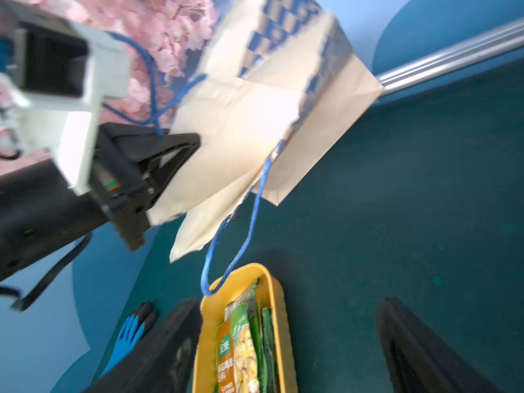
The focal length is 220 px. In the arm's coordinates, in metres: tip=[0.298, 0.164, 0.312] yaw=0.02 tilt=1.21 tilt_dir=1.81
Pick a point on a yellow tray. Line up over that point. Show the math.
Yellow tray: at (269, 293)
Where the gripper would land: (399, 366)
Error right in the image ≈ -0.185 m
Error up in the image ≈ 0.103 m
Image right, in the arm's axes = (cos(yaw), sin(yaw)) = (cos(0.02), sin(0.02)) = (1.000, 0.020)
Image up, in the arm's axes = (-sin(yaw), cos(yaw)) = (-0.020, 1.000)
Move = error right * image right + error up * image up = -0.185 * (1.000, 0.020) + 0.103 * (-0.020, 1.000) = (-0.187, 0.099) m
Target = tip + move = (0.298, 0.164) + (-0.187, 0.099) = (0.111, 0.263) m
Distance to move = sqrt((-0.187)^2 + 0.099^2) = 0.212 m
Lined up to begin with (within 0.02 m)? 0.212 >= 0.02, so no
